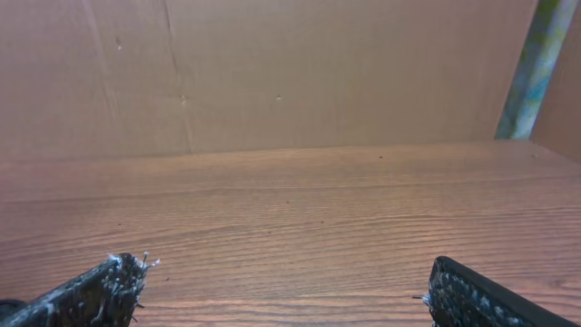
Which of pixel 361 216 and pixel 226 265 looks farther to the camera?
pixel 361 216

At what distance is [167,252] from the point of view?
14.33 inches

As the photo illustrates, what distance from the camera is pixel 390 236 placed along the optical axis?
1.218ft

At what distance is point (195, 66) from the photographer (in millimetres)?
563

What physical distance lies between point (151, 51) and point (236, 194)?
32.1 centimetres

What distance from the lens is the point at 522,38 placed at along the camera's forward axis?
55.5 centimetres

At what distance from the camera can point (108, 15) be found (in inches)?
20.50

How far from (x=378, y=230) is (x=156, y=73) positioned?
0.488 m

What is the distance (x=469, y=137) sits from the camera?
2.106ft

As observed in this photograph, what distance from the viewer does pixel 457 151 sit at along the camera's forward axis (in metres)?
0.594

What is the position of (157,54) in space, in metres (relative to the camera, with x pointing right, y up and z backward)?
(-0.246, 0.203, -0.551)

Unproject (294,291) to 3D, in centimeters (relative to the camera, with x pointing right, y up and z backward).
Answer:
(0.7, -13.4, -30.5)

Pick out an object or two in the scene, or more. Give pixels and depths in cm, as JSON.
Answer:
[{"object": "brown cardboard wall", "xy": [271, 74], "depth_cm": 57.3}]

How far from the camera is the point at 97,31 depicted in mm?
530

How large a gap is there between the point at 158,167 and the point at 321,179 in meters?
0.320

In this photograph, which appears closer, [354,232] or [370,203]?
[354,232]

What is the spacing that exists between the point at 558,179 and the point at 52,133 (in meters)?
0.950

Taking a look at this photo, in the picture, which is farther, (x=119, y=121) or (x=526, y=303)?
(x=119, y=121)
